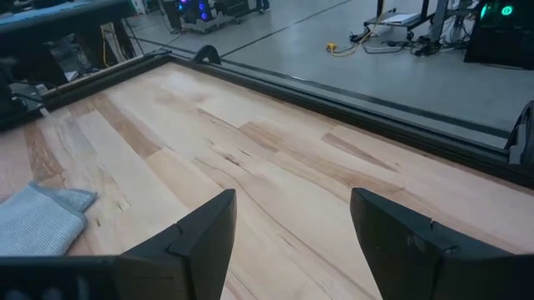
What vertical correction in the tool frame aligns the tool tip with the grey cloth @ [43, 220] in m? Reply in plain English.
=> Approximately 0.124 m down.
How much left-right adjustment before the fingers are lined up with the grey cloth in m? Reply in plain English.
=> Roughly 0.264 m left.
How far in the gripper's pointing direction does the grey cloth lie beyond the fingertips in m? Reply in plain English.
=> Still 0.159 m.
